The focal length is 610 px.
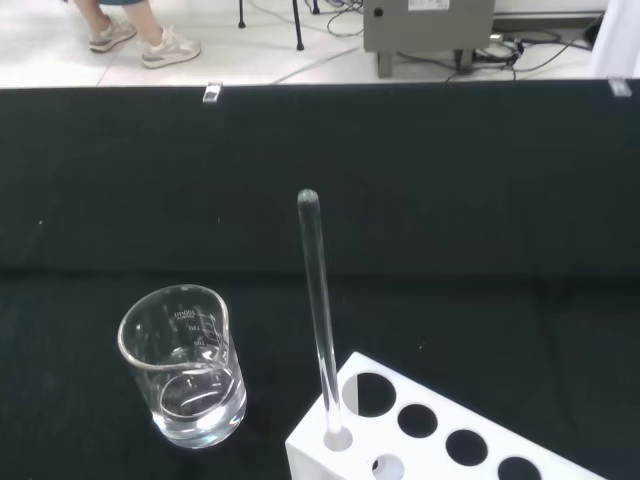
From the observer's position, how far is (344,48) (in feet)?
8.078

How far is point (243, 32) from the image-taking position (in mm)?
2621

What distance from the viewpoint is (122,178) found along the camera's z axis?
2.167 feet

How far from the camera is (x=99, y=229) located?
1.973 ft

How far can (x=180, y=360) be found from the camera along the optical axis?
437 millimetres

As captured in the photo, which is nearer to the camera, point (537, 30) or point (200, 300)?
point (200, 300)

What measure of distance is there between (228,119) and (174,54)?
71.65 inches

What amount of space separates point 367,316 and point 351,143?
0.826 feet

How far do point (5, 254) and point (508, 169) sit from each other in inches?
19.72

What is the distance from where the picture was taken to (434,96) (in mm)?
747

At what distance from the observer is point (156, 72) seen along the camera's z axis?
2394 millimetres

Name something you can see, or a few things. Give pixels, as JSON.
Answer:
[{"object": "thin clear glass rod", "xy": [318, 321]}]

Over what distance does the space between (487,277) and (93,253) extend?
36.0 cm

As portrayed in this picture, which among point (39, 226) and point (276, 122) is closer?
point (39, 226)

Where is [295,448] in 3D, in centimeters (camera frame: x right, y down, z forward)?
(-1.5, 11.0, 32.6)

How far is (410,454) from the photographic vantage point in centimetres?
31.8

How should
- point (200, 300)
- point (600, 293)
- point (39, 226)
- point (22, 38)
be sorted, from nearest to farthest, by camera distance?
point (200, 300)
point (600, 293)
point (39, 226)
point (22, 38)

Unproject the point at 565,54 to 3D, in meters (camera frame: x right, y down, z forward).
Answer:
(0.920, -0.710, 2.342)
